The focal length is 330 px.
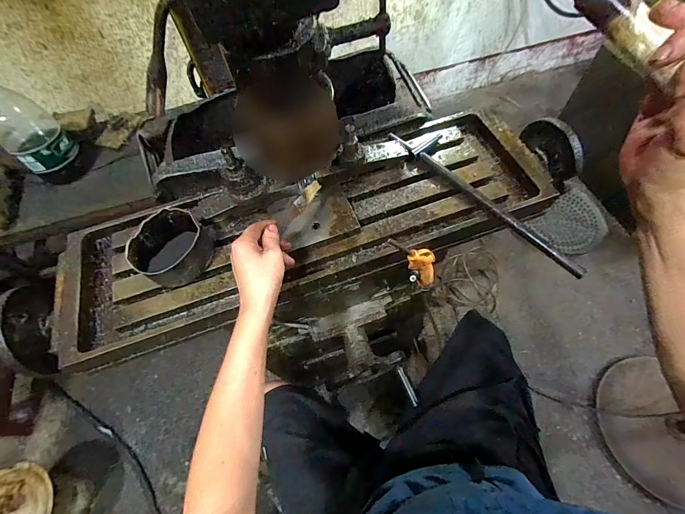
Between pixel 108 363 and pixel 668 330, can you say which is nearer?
pixel 668 330

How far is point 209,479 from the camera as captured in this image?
0.296 m

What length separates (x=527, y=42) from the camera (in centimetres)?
176.0

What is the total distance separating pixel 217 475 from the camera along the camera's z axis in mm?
298

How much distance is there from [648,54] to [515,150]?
1.244ft

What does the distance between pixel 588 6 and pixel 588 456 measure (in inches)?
54.33

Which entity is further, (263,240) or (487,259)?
(487,259)

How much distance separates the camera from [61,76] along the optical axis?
4.356ft

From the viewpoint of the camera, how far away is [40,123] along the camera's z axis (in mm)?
1171

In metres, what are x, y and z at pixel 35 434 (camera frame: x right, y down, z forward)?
(-1.166, 0.674, 1.261)

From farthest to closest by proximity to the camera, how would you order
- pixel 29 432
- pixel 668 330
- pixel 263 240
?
pixel 29 432 > pixel 263 240 > pixel 668 330

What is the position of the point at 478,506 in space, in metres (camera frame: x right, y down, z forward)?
(0.133, 0.243, 0.323)

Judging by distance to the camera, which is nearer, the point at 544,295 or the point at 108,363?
the point at 108,363

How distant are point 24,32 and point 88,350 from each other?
1.386 metres

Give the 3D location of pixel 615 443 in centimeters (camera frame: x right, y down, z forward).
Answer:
(91.4, 62.6, 111.5)

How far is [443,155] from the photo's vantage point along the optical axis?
60.0 cm

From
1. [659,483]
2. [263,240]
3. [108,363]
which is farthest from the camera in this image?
[659,483]

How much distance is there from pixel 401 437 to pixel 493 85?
7.083ft

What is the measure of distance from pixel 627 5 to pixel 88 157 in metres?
1.581

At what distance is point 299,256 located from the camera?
0.522 meters

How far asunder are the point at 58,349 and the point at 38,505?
0.828 metres

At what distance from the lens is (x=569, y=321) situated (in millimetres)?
1376

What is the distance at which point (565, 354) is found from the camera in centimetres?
125.1
